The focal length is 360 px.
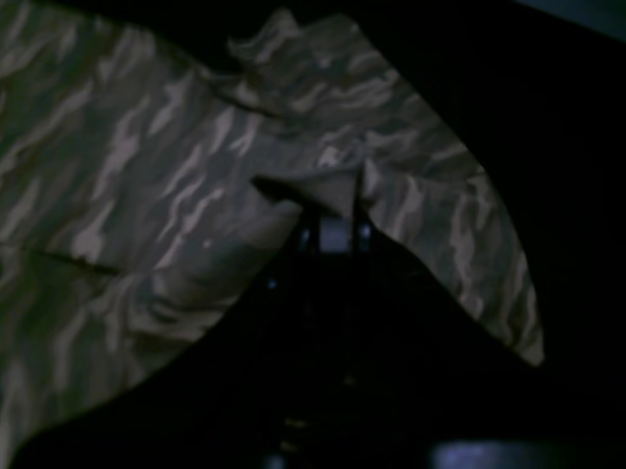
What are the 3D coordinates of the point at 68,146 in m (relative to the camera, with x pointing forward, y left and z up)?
(0.301, 0.194, 0.070)

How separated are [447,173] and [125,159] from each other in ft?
0.93

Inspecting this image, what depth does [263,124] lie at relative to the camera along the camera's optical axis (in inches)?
13.01

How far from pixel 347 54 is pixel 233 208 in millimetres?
214

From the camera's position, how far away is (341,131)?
13.37 inches

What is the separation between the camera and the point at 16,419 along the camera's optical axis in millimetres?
228

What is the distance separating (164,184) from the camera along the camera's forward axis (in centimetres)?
29.8

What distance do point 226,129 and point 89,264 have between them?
15.3cm

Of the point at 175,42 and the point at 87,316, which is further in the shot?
the point at 175,42

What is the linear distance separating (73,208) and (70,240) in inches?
1.01

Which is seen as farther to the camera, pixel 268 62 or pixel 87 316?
pixel 268 62

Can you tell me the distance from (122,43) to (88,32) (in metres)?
0.03

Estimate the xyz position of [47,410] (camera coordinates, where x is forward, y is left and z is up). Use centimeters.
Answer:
(23.2, 16.3, -10.8)

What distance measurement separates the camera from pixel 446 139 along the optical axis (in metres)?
0.35

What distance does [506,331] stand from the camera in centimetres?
28.3

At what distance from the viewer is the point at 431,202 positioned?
323mm

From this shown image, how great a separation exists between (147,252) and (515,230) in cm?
31.6

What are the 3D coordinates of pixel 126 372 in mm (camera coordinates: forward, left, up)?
(238, 119, -89)

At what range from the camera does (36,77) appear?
321mm

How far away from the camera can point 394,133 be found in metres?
0.35
